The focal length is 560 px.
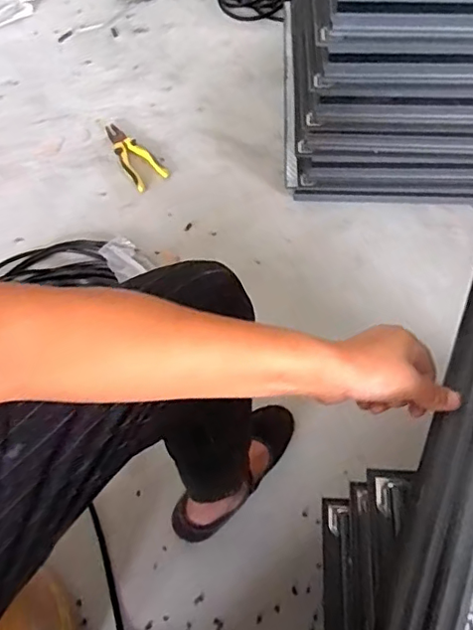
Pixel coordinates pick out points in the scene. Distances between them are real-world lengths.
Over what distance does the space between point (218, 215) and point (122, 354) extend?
2.590 ft

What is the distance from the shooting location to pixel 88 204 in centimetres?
114.4

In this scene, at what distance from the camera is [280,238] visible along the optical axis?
3.598 ft

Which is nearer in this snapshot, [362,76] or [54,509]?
[54,509]

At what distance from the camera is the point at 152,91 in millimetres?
1279

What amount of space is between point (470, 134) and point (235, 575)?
0.825 meters

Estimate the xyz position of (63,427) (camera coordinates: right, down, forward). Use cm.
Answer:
(-13.8, 9.0, 44.8)

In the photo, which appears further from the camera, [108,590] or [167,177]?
[167,177]

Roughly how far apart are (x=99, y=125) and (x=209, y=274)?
2.861ft

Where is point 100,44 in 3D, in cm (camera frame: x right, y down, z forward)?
(-32.6, -65.1, 133.8)

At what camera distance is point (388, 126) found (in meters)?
0.944

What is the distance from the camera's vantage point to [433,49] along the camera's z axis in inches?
31.70

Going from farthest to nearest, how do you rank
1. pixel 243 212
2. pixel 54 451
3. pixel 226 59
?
pixel 226 59
pixel 243 212
pixel 54 451

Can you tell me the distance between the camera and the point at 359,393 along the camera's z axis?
0.420 meters

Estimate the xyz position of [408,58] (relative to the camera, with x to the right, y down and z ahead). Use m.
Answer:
(0.257, -0.382, 0.818)

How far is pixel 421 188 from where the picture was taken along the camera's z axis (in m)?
1.087

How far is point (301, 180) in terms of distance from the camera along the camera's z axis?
1.058m

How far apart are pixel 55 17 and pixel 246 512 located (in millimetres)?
1232

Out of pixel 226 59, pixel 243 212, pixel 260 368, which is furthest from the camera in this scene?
pixel 226 59

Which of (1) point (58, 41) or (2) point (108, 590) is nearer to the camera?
(2) point (108, 590)

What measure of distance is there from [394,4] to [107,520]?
33.61 inches

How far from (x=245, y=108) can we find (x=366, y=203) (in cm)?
34.9

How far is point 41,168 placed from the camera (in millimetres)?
1175
